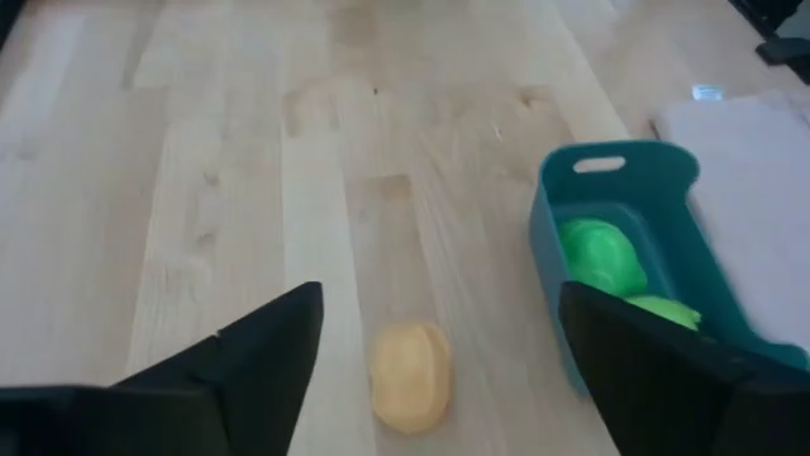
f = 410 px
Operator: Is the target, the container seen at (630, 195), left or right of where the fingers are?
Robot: For the container, it's right.
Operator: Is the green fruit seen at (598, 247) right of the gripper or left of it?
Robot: Should be right.
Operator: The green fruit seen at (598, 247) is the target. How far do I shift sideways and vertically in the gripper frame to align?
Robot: The gripper should go 9.7 cm right and 3.2 cm down.
